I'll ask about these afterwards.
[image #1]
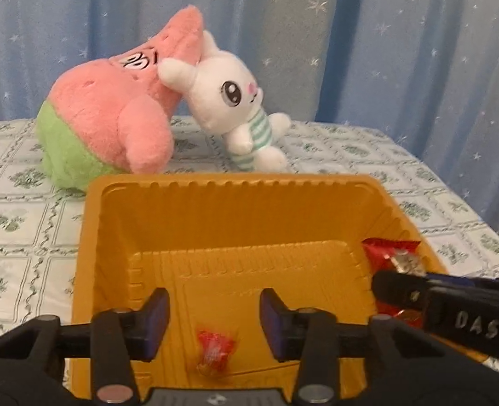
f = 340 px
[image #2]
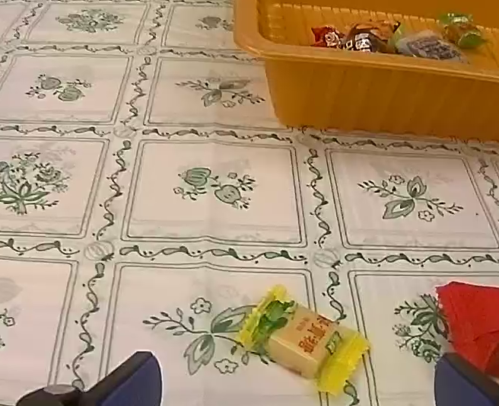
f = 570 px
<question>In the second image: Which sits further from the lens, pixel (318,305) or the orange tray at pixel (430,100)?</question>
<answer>orange tray at pixel (430,100)</answer>
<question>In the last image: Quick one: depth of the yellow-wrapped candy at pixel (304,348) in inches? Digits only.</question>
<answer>8.0</answer>
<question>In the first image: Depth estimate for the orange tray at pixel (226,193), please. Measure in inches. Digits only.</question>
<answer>11.4</answer>
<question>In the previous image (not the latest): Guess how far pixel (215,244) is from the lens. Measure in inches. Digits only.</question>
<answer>12.2</answer>
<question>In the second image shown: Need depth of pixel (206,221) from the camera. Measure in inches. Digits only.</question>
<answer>10.4</answer>
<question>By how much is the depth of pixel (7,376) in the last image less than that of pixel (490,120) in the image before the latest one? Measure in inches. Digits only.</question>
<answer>20.0</answer>
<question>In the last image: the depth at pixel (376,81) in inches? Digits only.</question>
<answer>11.1</answer>
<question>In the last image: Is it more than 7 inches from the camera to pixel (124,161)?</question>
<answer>Yes.</answer>
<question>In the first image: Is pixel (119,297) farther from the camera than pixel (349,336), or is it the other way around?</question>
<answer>pixel (119,297)</answer>
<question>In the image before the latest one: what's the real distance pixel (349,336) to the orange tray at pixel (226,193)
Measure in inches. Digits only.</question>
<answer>8.2</answer>
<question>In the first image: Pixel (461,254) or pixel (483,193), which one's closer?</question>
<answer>pixel (461,254)</answer>
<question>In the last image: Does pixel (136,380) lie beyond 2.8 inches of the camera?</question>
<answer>Yes.</answer>
